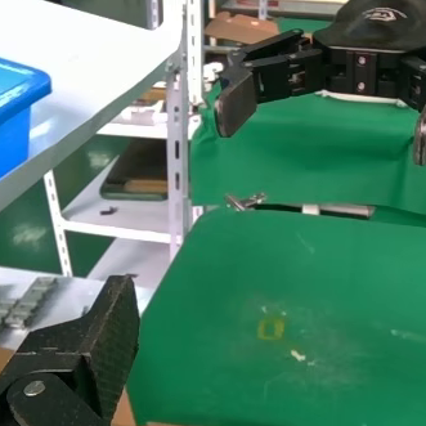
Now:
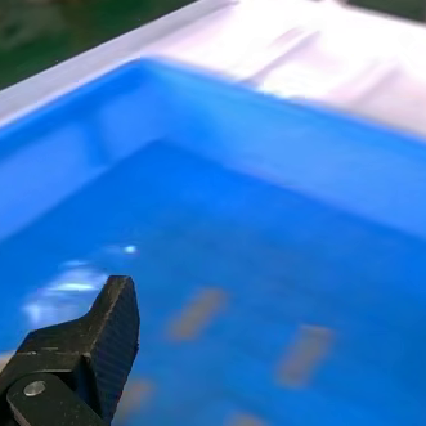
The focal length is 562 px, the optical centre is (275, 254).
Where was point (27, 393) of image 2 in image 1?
on the gripper
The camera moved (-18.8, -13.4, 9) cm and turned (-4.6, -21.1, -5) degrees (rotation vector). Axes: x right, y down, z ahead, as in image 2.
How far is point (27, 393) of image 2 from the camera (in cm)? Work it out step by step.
In image 1: it moves with the camera, so can't triangulate
Depth by eye ~ 10.6 cm
